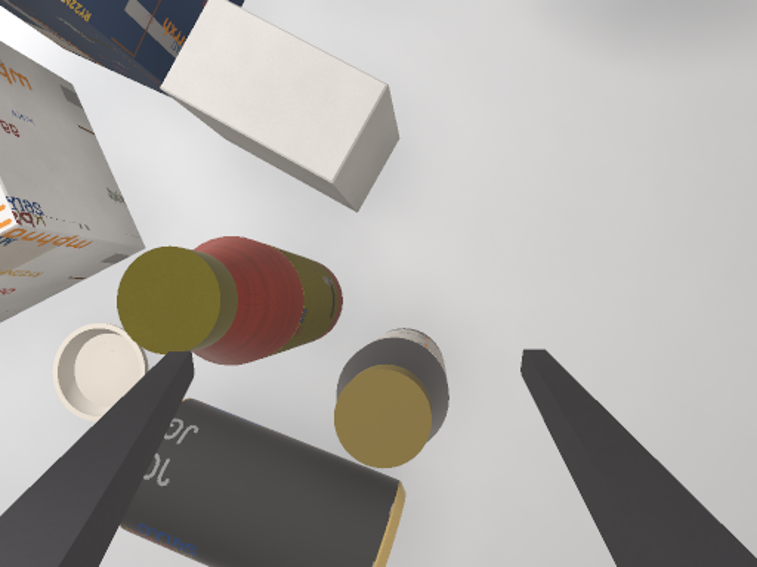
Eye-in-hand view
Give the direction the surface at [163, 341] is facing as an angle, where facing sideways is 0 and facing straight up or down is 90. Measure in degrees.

90

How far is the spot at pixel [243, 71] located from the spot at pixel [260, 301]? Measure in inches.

4.3

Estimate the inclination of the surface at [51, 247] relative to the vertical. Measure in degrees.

0

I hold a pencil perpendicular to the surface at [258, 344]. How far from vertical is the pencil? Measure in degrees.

71

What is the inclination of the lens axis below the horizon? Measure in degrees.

84

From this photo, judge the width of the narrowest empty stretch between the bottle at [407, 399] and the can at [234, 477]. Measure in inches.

1.1

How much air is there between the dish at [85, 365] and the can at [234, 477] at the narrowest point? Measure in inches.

1.1

